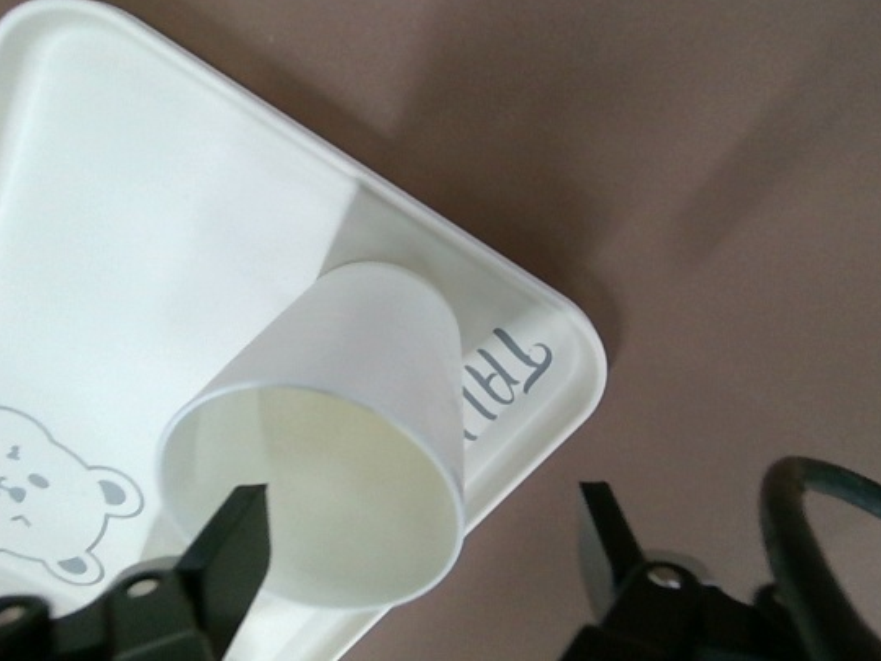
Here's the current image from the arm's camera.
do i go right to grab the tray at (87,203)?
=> no
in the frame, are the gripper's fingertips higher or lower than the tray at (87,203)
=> lower
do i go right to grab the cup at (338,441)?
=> no
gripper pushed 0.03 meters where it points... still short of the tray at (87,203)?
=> yes
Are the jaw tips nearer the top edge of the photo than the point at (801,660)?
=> yes
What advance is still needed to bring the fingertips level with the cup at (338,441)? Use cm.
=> 3.4
